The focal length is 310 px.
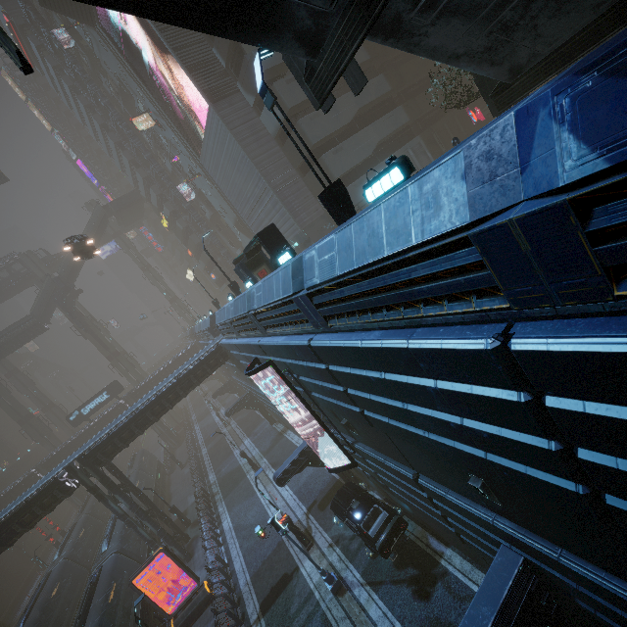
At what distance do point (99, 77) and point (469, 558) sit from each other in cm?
6240

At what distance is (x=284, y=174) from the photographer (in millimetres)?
27016

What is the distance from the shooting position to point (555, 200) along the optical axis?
288 cm

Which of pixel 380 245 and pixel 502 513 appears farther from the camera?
pixel 502 513

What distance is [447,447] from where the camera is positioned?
6.96m

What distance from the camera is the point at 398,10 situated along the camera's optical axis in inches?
281

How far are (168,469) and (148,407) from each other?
2684cm

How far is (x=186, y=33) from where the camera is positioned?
24.5 metres

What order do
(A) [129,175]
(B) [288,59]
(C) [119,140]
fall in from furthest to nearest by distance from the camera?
(A) [129,175] → (C) [119,140] → (B) [288,59]

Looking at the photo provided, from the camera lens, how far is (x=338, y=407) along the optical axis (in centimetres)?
1157

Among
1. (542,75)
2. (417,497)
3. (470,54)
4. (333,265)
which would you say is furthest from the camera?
(417,497)

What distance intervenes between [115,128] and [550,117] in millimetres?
57507

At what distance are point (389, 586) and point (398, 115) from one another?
32941 millimetres

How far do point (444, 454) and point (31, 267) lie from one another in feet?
266

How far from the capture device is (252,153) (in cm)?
2595

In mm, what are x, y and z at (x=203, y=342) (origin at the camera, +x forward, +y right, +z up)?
(39688, -13953, -3659)

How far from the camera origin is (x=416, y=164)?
2800 cm

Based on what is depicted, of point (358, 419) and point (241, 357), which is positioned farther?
point (241, 357)

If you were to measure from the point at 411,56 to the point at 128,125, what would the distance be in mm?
36278

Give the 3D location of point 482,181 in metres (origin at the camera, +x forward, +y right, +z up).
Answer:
(3.63, 1.96, 1.53)

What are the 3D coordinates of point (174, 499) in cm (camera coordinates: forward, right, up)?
(3616, -1599, -2141)

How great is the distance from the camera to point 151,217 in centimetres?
7069

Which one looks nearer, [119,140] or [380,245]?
[380,245]
